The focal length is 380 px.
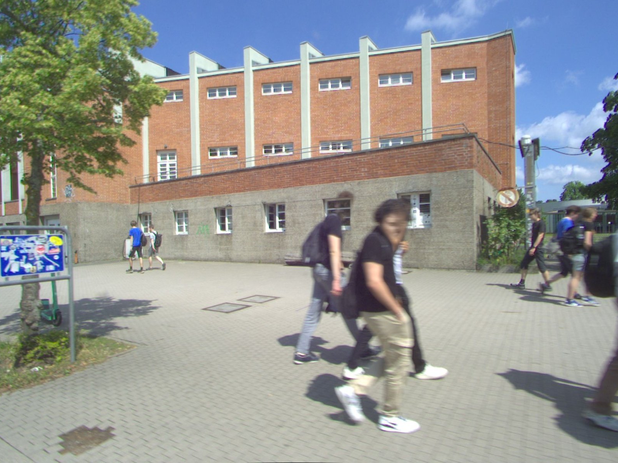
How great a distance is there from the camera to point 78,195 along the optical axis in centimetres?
1896

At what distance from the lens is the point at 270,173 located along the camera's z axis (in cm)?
1625

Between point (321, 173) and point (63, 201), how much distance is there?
14423mm

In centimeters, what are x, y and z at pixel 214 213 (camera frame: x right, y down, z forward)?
(-454, -82, 1800)

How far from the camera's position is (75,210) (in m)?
19.1

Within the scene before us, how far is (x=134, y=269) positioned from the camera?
538 inches

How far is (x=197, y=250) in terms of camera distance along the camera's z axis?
18.6 metres

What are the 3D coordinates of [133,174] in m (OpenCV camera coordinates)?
(-10.17, -3.19, 21.56)

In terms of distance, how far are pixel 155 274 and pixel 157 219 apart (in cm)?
808

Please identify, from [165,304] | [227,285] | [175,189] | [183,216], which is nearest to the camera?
[165,304]

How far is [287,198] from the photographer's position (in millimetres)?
15816

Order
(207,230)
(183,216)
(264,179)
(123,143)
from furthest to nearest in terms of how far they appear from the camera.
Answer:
(183,216) > (207,230) > (264,179) > (123,143)

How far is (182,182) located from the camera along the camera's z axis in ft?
62.6

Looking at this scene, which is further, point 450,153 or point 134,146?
point 450,153

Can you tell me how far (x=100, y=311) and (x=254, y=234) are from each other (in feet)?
32.1

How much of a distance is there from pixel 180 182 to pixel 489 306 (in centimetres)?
1600

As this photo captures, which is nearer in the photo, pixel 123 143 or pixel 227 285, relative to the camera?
pixel 123 143

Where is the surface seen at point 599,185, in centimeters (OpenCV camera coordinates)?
(1883, -288, 2555)

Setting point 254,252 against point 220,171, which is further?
point 220,171

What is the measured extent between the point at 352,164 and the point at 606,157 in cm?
1741

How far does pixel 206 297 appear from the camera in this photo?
843 cm

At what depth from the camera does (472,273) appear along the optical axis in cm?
1185

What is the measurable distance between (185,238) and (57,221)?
316 inches
